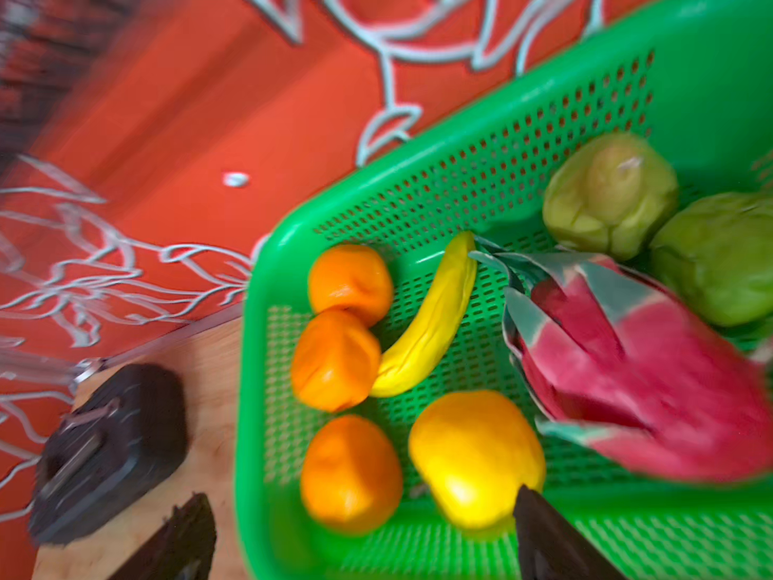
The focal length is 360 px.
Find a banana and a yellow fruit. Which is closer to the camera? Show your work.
Banana: pixel (410, 359), depth ≈ 27.6 cm
Yellow fruit: pixel (473, 441), depth ≈ 19.7 cm
Depths: 19.7 < 27.6
Closer to the camera: yellow fruit
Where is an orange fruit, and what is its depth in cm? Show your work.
Location: (350, 480)
Opposite edges: (303, 462), (403, 489)
Size in the image = √((403 − 303)² + (489 − 462)²) = 104 px
Physical size ≈ 7.4 cm
Distance from the camera = focal length × physical size ÷ size in the image = 360 × 7.4 ÷ 104 = 25.6 cm
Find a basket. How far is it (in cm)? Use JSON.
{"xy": [748, 84], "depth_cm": 19.7}
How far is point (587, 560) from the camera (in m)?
0.07
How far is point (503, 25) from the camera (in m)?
0.22
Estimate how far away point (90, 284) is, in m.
0.45
